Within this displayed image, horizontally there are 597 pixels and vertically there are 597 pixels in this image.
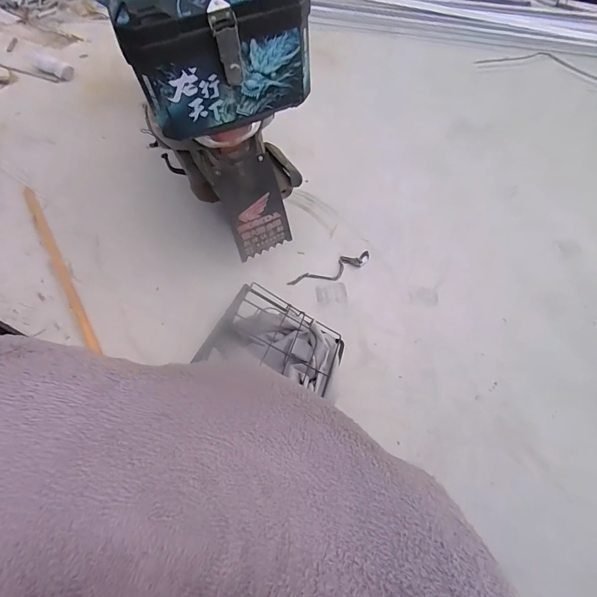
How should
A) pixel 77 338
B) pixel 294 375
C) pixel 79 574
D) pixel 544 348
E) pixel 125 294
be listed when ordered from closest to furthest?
pixel 79 574 → pixel 294 375 → pixel 77 338 → pixel 125 294 → pixel 544 348

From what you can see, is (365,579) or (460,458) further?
(460,458)

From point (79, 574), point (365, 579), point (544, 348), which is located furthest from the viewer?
point (544, 348)

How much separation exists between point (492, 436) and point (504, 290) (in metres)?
0.833

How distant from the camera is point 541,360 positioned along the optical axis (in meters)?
1.726

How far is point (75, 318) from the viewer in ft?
4.888

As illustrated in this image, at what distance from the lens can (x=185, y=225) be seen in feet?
5.756

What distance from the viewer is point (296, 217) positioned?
6.513 feet

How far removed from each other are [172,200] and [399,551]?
1743 mm

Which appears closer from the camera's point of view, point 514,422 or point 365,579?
point 365,579

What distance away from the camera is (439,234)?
2236 mm

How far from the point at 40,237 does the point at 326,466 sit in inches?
71.24

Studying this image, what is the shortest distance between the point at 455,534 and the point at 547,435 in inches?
63.31

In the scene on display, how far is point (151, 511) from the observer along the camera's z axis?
0.936ft

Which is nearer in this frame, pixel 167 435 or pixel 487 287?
pixel 167 435

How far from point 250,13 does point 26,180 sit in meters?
1.574

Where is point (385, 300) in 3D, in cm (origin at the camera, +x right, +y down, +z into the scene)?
(41.8, 0.8, 181.0)

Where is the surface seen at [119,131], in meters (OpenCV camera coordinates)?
(-0.936, -0.876, 1.958)

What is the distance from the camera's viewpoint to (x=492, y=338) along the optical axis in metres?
1.783

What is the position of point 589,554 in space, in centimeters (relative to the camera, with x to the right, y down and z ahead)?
(107.1, 94.0, 139.3)

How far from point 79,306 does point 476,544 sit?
1581 mm

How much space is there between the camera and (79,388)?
0.322 metres

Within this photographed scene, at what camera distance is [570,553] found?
140.6cm
